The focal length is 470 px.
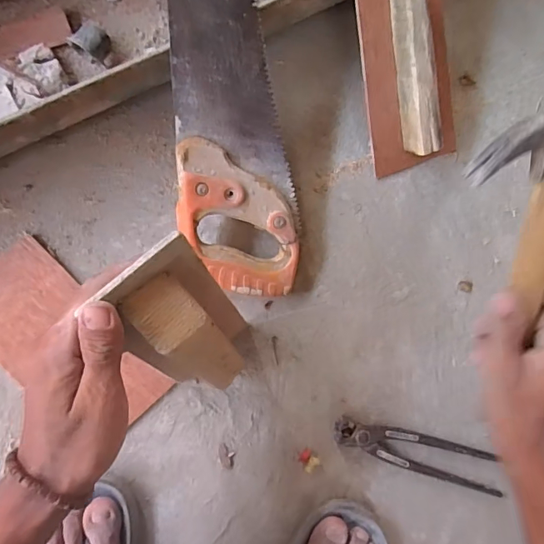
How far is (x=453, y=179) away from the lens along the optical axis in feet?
1.67

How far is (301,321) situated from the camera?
0.48 meters

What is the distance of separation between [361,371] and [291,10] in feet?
1.14

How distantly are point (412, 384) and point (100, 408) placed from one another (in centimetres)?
34.9

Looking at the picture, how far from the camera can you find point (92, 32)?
0.41 meters

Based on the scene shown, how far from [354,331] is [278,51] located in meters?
0.29

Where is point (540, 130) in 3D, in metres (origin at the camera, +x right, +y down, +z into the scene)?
(0.147, -0.078, 0.259)

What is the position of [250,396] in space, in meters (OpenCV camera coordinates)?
(-0.022, 0.126, 0.472)

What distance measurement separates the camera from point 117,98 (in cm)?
41.7

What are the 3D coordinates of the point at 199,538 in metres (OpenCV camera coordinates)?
(-0.071, 0.263, 0.459)

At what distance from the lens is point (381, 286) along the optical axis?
19.60 inches

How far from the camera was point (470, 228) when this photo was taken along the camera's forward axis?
20.12 inches

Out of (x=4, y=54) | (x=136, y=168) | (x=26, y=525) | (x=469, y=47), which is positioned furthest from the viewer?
(x=469, y=47)

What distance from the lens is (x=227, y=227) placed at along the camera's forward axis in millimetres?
473

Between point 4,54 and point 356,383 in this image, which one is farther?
point 356,383

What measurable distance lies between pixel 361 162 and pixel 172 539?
42.4 cm

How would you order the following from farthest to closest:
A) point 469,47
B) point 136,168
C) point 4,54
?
1. point 469,47
2. point 136,168
3. point 4,54

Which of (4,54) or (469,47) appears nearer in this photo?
(4,54)

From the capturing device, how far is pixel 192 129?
0.41m

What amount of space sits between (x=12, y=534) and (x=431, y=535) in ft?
1.36

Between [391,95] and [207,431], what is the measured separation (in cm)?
37.7

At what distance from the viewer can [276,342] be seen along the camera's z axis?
18.78 inches
